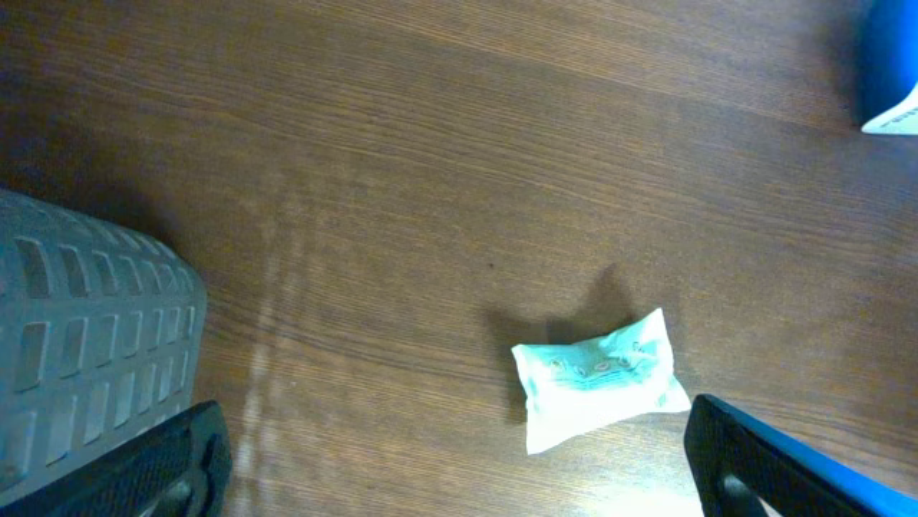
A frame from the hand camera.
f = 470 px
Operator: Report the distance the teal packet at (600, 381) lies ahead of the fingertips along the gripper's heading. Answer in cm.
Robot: 19.6 centimetres.
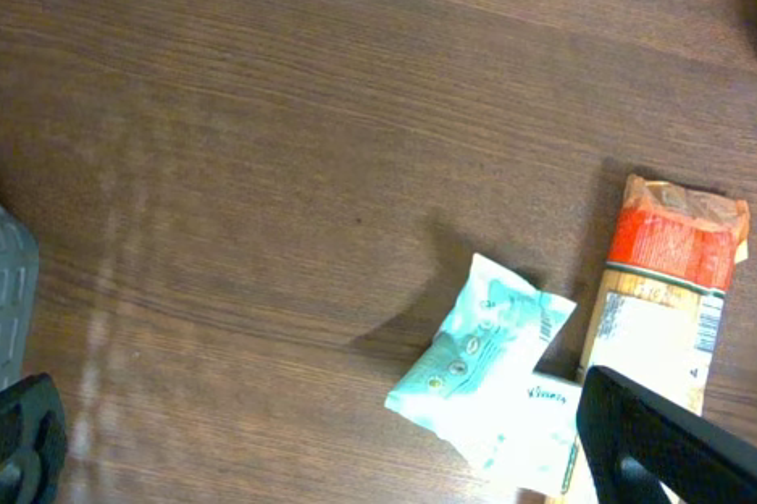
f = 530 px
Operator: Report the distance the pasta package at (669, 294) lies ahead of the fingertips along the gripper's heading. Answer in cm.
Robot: 22.2 centimetres.
